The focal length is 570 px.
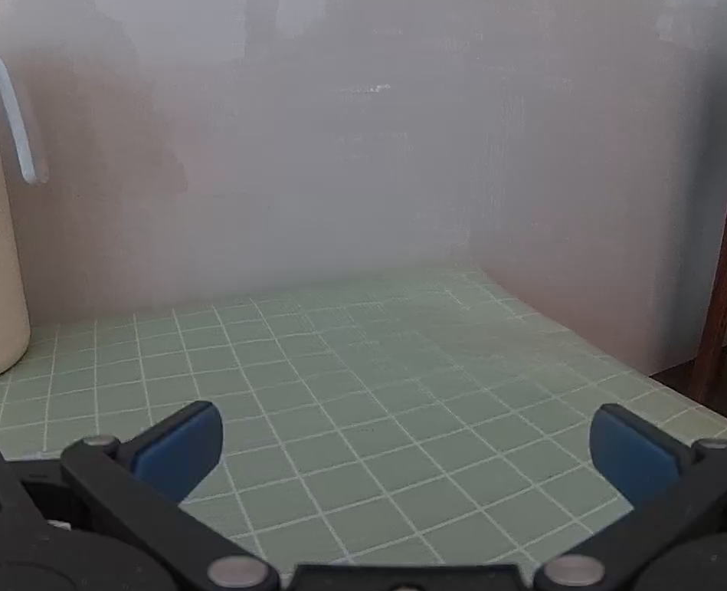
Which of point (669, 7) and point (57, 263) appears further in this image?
point (669, 7)

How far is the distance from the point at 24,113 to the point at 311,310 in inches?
11.55

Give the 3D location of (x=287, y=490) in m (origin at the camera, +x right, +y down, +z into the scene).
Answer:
(-0.041, 0.103, 0.289)

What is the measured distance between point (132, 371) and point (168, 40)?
285mm

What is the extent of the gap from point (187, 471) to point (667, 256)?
0.869 m

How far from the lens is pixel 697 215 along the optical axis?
0.814 m

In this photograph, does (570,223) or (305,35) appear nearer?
(305,35)

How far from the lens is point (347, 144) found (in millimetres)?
550

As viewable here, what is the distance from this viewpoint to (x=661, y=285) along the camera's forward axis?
822mm

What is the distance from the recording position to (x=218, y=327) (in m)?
0.466

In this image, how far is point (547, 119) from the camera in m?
0.635

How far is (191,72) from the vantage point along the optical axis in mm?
469

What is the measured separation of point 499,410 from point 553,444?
0.158 feet

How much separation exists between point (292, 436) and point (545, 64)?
51.9cm

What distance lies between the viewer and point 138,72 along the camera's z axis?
1.476 ft

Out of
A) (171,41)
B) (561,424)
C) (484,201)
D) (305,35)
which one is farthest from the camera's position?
(484,201)

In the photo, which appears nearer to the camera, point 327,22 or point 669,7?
point 327,22

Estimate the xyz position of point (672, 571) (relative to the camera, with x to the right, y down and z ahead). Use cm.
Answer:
(3.4, 3.2, 5.2)

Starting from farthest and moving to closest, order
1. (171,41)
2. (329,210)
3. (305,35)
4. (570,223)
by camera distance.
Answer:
1. (570,223)
2. (329,210)
3. (305,35)
4. (171,41)

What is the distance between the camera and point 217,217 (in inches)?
20.51

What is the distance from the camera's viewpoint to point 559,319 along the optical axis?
742 millimetres

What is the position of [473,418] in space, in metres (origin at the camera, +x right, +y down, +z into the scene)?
(0.069, 0.078, 0.352)

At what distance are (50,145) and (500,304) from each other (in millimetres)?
442
